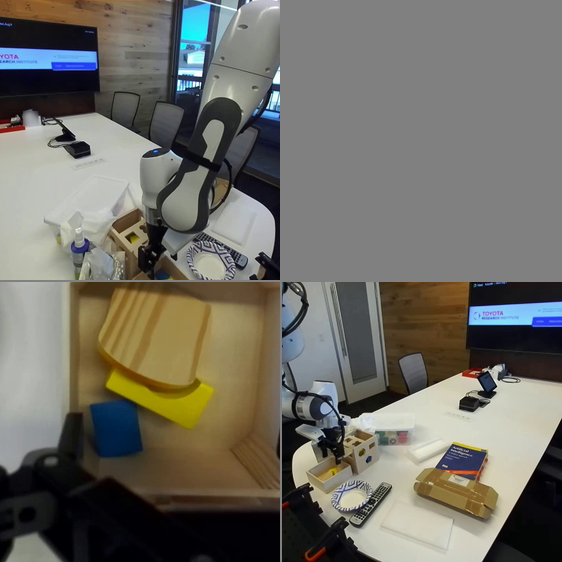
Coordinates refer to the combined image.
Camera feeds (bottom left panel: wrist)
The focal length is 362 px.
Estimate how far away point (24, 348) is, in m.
0.242
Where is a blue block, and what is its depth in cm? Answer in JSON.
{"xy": [115, 429], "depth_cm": 23.3}
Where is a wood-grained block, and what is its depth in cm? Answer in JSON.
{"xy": [158, 330], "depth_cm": 21.2}
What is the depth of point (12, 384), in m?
0.247
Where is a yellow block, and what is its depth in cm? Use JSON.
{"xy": [163, 397], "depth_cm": 21.7}
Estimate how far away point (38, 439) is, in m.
0.255
